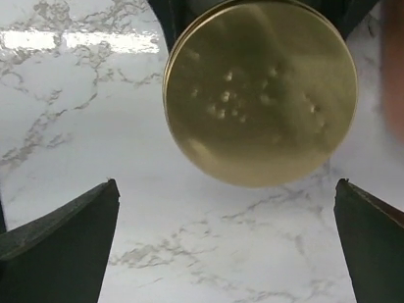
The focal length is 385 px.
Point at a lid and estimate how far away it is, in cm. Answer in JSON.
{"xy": [259, 89], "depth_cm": 15.8}
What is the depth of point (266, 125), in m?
0.164
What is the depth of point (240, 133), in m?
0.165
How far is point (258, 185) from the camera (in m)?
0.176
